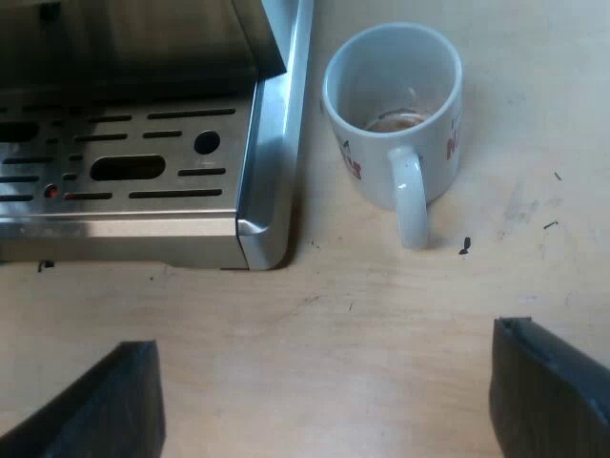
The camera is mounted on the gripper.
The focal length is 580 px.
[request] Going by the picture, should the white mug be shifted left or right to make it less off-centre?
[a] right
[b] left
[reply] [b]
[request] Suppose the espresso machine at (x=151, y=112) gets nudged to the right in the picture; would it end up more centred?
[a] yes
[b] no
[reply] [a]
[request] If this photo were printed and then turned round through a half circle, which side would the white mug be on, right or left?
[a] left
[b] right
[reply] [a]
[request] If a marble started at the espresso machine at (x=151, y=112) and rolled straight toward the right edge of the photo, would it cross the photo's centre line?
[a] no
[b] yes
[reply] [b]
